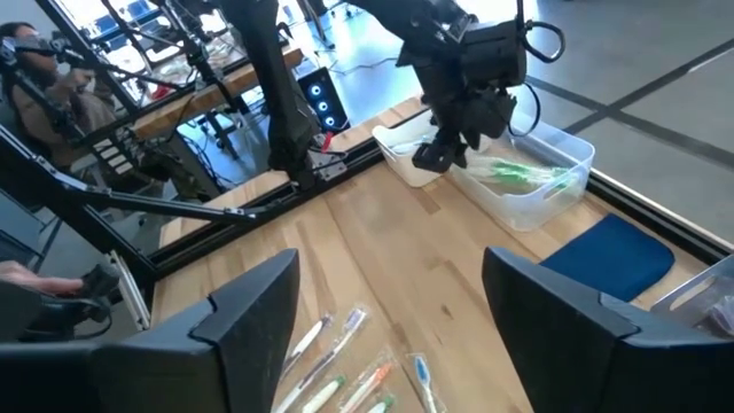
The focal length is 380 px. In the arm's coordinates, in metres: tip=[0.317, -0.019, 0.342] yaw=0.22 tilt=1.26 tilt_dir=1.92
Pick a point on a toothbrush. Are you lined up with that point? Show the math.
Toothbrush: pixel (421, 367)
Where the gripper would land if lowered vertically: below the image
Error right in the image ≈ -0.079 m
Error up in the image ≈ 0.143 m
Image right, in the arm's axes = (cos(yaw), sin(yaw)) = (cos(0.22), sin(0.22)) = (0.976, 0.218)
Image up, in the arm's axes = (-sin(yaw), cos(yaw)) = (-0.218, 0.976)
Move = error right × image right + error up × image up = -0.079 × (0.976, 0.218) + 0.143 × (-0.218, 0.976) = (-0.108, 0.122) m
Goal = tip + move = (0.317, -0.019) + (-0.108, 0.122) = (0.209, 0.103) m
Length of the move = √((-0.108)² + 0.122²) = 0.163 m
Lined up (within 0.02 m)? 0.163 ≥ 0.02, so no
